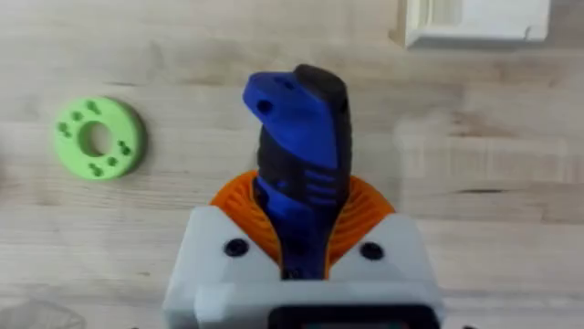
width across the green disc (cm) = 9.0
